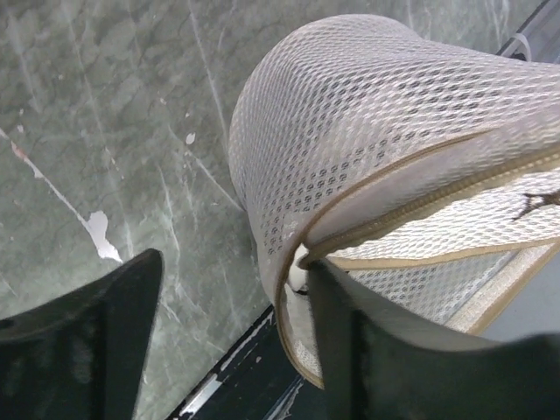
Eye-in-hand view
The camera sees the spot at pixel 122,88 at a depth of 219 mm.
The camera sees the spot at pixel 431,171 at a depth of 117 mm.
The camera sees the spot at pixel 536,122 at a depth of 112 mm.
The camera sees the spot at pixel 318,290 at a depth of 101 mm.
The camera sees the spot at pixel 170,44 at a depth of 234 mm.
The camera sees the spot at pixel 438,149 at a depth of 121 mm.
